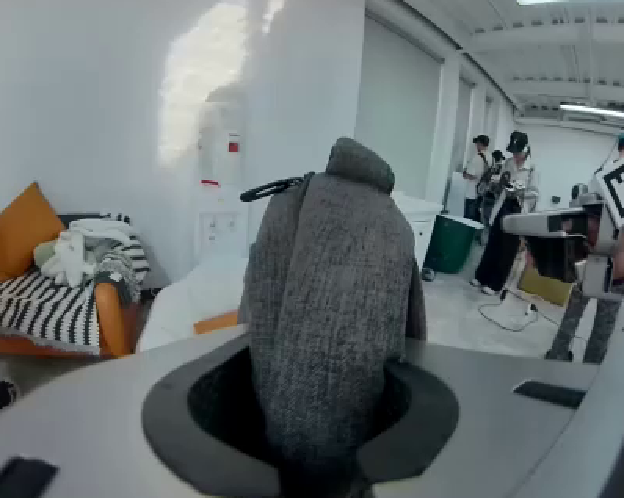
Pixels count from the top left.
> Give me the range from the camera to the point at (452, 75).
235.4 cm
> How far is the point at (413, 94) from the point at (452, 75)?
86.5 cm
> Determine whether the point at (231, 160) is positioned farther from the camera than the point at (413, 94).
nope
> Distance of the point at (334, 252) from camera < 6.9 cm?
nope
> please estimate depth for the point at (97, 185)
100.1 cm
